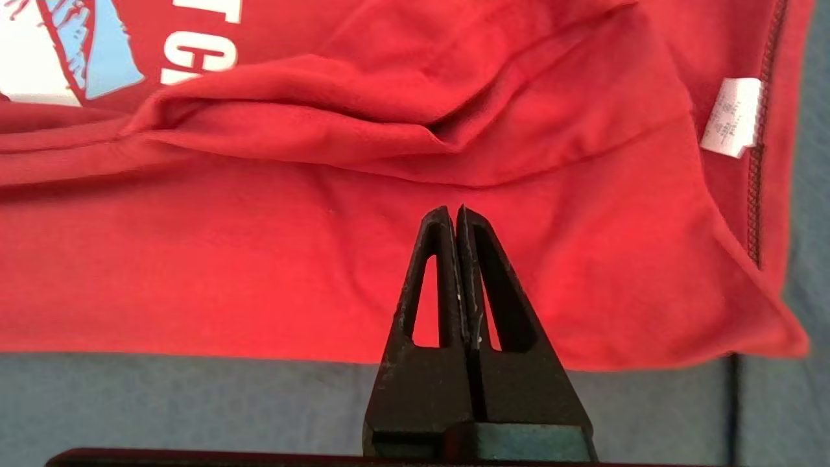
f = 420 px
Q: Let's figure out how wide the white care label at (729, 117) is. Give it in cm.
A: 1.7 centimeters, roughly.
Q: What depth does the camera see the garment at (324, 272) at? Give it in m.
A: Its depth is about 0.153 meters.
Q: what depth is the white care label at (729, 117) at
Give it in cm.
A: It's about 15.5 centimeters away.
